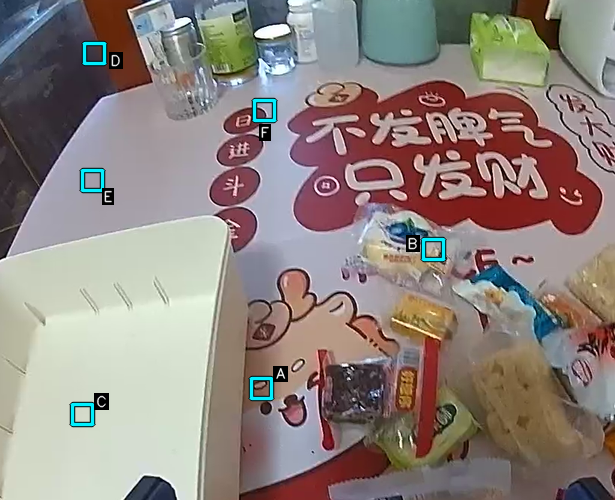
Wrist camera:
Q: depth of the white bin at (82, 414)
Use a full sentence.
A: The distance from the camera to the white bin at (82, 414) is 32.6 cm.
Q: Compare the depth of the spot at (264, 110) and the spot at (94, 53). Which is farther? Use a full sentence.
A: Of the spot at (264, 110) and the spot at (94, 53), the more distant from the viewpoint is the spot at (94, 53).
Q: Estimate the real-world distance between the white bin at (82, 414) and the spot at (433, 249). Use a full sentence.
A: The 3D distance between the white bin at (82, 414) and the spot at (433, 249) comes to 30.5 cm.
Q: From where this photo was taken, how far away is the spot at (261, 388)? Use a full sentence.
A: The camera is separated from the spot at (261, 388) by 32.0 cm.
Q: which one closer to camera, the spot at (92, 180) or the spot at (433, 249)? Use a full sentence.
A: Between the spot at (92, 180) and the spot at (433, 249), the one that comes first in depth is the spot at (433, 249).
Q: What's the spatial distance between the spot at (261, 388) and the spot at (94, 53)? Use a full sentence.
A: The spot at (261, 388) and the spot at (94, 53) are 69.8 cm apart.
